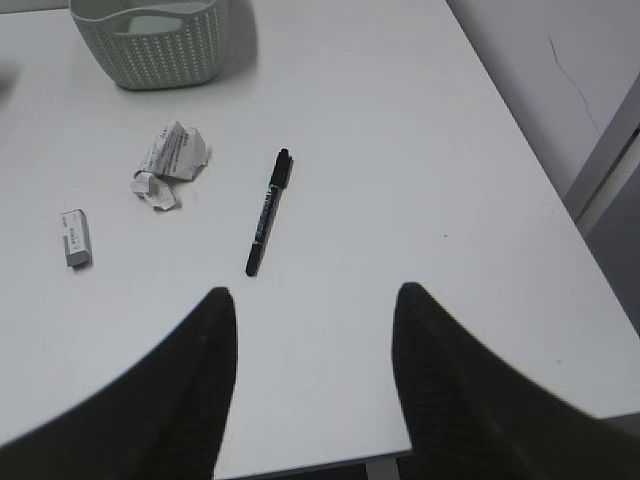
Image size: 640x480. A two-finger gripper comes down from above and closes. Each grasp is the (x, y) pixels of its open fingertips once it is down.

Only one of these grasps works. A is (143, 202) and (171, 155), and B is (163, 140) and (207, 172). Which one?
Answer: B

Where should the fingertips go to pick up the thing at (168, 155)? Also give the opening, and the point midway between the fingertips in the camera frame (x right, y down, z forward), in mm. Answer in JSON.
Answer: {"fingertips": [[135, 164], [181, 192]], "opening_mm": 58, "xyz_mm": [-144, -38, 432]}

